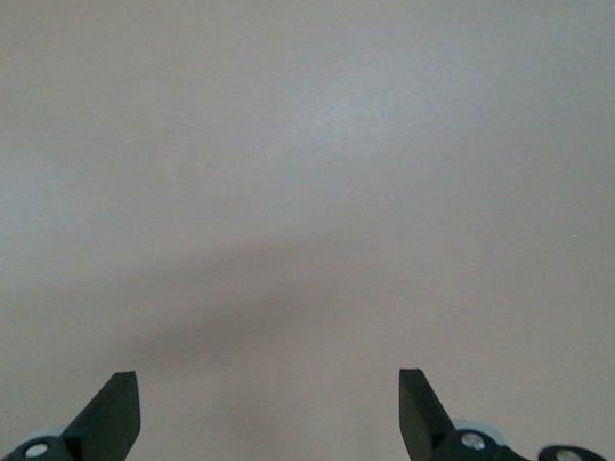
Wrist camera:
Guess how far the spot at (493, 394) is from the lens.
Looks like 66.0 cm.
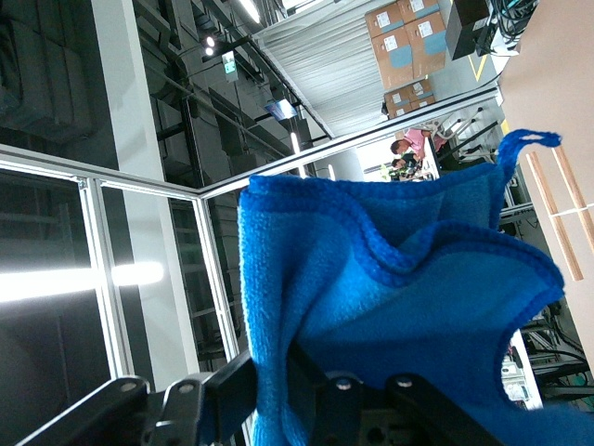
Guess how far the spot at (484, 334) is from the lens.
Looks like 13.4 cm.
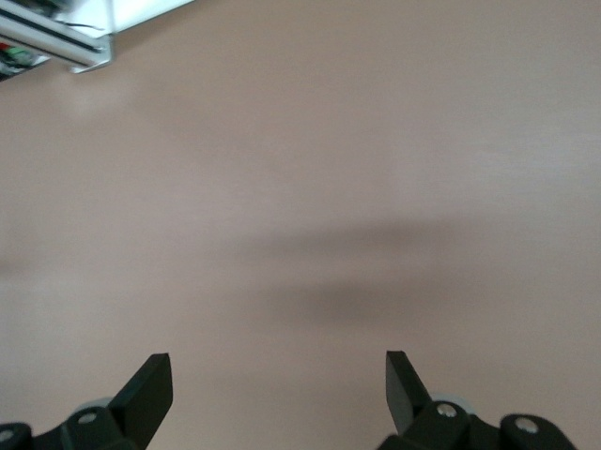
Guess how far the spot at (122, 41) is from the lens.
Looks like 54.0 cm.
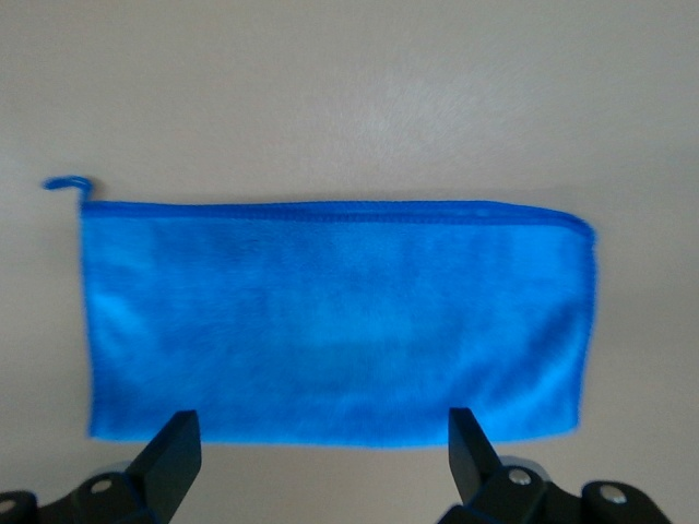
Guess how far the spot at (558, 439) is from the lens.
Looks like 27.2 cm.
